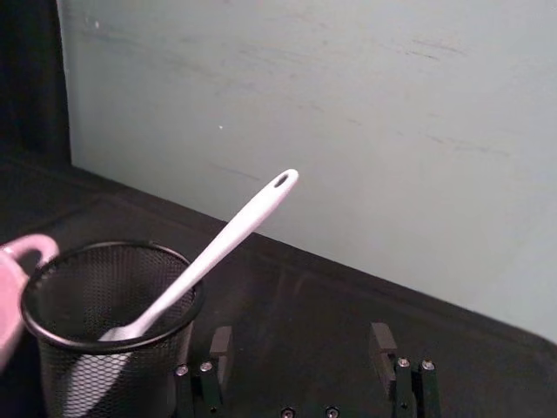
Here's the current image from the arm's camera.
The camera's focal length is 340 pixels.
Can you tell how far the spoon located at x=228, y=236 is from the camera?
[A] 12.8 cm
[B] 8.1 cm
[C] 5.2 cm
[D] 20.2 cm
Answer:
D
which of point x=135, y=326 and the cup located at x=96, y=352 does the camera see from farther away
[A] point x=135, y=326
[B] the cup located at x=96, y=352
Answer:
A
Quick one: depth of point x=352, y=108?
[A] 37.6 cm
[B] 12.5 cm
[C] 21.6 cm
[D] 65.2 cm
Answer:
D
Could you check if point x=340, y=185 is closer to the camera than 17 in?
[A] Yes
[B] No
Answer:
B
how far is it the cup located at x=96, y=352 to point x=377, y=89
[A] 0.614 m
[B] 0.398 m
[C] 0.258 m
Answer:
A
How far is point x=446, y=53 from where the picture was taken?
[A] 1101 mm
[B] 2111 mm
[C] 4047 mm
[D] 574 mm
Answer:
D
